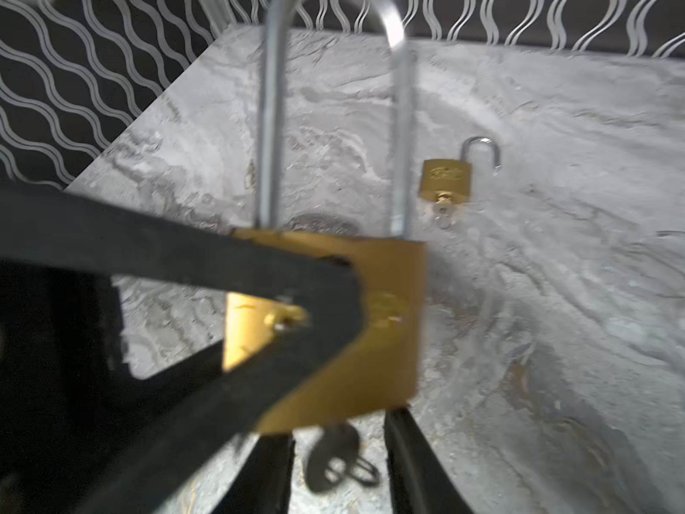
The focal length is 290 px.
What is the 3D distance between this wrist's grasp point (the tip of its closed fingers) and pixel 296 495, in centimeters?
16.4

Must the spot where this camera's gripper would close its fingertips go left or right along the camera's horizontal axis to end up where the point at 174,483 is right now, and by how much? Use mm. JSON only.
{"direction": "left", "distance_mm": 27}

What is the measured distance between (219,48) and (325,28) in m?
0.205

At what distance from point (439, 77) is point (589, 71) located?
0.164 m

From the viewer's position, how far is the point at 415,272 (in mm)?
84

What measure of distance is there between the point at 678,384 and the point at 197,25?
840 mm

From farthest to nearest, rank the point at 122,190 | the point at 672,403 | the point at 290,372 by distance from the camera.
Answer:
the point at 122,190 → the point at 672,403 → the point at 290,372

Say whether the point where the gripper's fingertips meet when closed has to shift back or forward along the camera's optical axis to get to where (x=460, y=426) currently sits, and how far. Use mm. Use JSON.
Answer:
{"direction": "forward", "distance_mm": 114}

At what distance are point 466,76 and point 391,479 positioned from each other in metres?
0.418

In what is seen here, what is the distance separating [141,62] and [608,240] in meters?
0.732

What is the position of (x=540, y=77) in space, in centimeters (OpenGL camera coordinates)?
(23.4, 19.9, -33.8)

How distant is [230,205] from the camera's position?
0.350 metres

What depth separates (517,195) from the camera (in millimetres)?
278

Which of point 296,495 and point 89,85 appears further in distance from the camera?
point 89,85

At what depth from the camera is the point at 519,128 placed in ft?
1.023

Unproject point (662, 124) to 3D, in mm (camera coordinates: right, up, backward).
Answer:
(310, 121, -279)

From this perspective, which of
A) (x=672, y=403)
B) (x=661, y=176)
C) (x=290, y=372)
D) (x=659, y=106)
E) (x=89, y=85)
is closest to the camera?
(x=290, y=372)

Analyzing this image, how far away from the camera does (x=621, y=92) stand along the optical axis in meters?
0.305

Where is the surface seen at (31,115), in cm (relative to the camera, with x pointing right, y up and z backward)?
(-47.1, 20.0, -42.3)

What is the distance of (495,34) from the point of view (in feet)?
1.324

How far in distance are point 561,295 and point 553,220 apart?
67 mm

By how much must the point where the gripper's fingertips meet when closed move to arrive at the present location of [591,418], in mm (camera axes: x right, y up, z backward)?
(169, -53, -101)

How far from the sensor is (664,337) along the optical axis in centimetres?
20.8

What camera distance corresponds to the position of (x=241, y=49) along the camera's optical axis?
51.5cm

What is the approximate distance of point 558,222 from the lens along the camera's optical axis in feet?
0.848

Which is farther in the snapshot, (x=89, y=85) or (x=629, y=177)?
(x=89, y=85)

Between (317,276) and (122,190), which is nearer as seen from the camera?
(317,276)
